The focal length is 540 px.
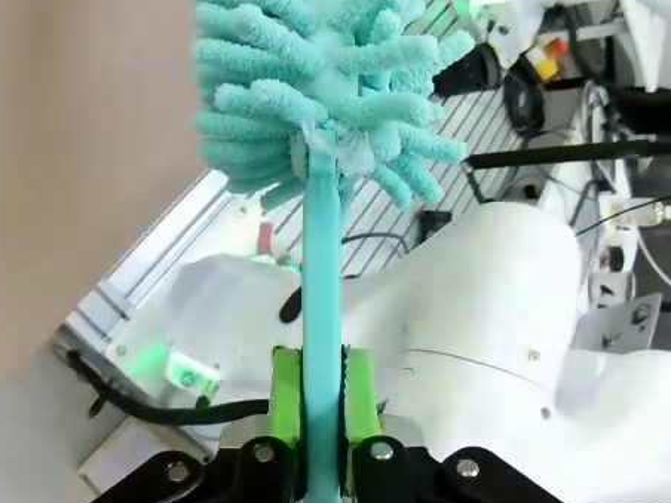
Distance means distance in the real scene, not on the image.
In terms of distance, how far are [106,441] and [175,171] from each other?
1.187 metres

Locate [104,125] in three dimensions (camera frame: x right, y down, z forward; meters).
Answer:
(-0.173, -0.095, 0.371)

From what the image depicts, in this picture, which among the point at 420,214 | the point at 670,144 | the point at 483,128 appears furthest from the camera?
the point at 483,128

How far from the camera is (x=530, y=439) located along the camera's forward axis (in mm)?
293

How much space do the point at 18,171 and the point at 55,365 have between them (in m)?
1.085

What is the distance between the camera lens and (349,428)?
115 mm

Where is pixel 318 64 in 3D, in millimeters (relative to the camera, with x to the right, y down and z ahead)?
(-4, -47, 129)

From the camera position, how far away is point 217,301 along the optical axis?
0.527 m

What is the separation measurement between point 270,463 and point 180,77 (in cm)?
37.9

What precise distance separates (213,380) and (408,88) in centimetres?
47.6

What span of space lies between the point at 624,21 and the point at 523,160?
1.571 m

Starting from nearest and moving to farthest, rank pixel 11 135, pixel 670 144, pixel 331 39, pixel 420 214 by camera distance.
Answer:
1. pixel 331 39
2. pixel 11 135
3. pixel 670 144
4. pixel 420 214

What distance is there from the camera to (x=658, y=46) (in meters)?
2.071

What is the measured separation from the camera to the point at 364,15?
0.132m

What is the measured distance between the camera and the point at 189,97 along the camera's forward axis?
16.51 inches

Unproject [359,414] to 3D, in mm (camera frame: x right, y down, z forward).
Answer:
(6, 37, 118)

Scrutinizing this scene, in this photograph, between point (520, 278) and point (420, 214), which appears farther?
point (420, 214)

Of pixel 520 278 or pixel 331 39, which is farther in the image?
pixel 520 278

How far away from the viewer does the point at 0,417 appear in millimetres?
1125

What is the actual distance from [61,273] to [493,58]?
0.776 m

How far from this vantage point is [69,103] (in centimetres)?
34.9

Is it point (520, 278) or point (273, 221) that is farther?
point (273, 221)

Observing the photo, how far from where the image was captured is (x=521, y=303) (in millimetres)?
326
